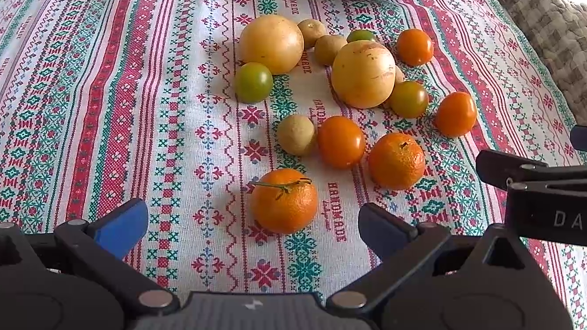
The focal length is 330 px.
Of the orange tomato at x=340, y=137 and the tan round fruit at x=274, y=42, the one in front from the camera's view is the orange tomato.
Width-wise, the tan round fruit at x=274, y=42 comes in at 4.9 cm.
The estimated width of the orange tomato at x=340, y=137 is 3.1 cm.
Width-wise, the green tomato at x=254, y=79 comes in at 2.7 cm.
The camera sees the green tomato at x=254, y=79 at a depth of 22.7 cm.
